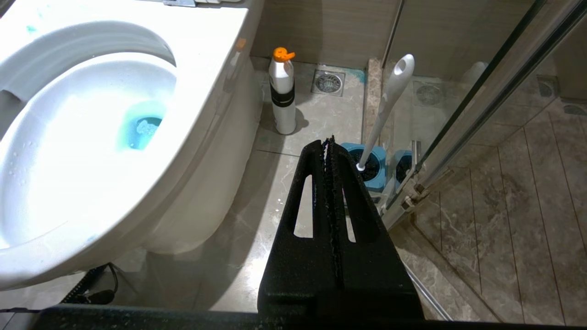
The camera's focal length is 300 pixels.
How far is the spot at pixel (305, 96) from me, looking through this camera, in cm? 92.6 cm
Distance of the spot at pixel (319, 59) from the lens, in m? 0.972 m
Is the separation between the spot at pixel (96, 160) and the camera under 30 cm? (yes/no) No
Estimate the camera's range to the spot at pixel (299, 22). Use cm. 86.1 cm
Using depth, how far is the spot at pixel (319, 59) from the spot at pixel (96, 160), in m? 0.708 m
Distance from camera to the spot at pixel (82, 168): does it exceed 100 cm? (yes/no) No
